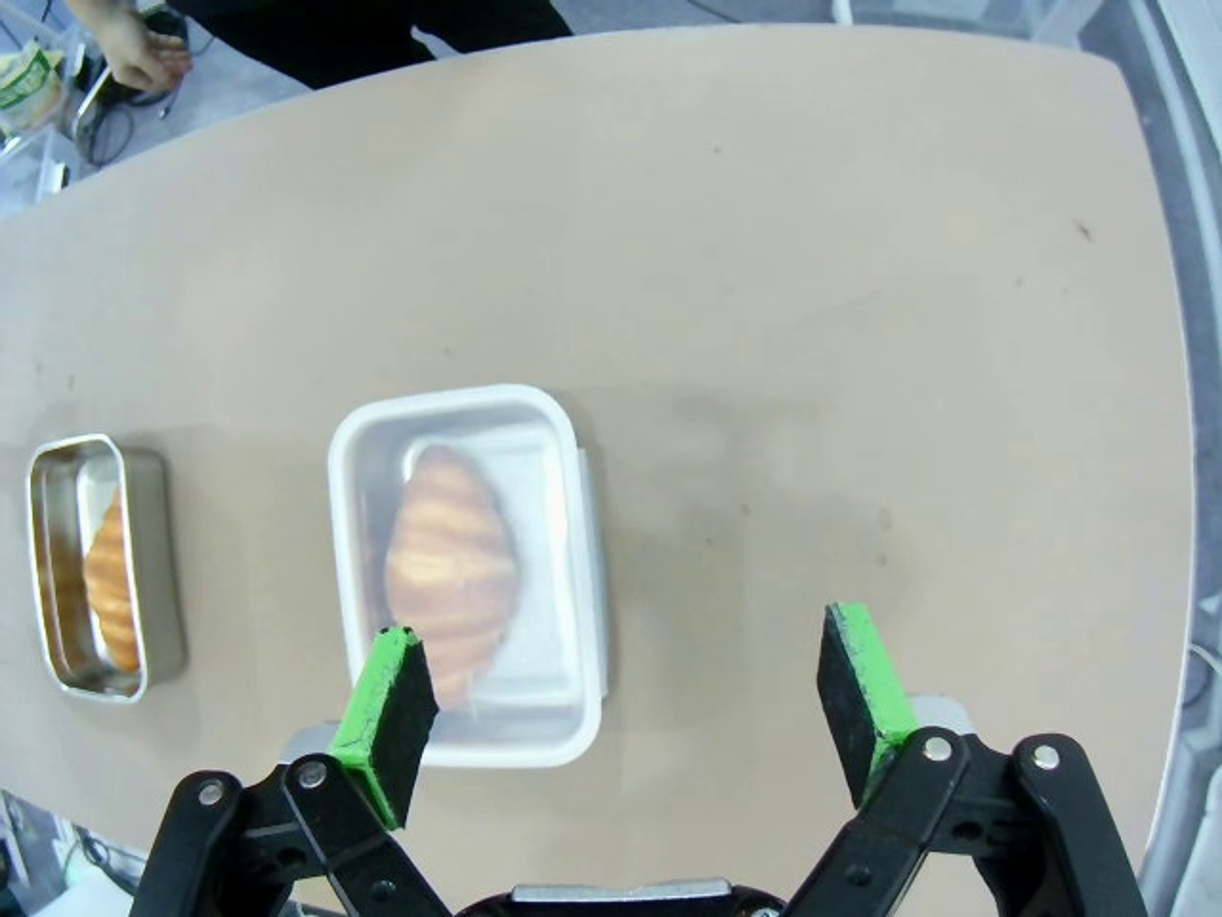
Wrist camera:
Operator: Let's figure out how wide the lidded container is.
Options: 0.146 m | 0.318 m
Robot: 0.146 m
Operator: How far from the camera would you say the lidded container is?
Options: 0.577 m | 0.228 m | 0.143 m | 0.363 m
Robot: 0.363 m
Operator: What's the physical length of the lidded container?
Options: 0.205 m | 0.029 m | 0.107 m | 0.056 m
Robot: 0.205 m
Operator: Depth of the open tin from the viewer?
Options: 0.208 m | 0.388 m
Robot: 0.388 m
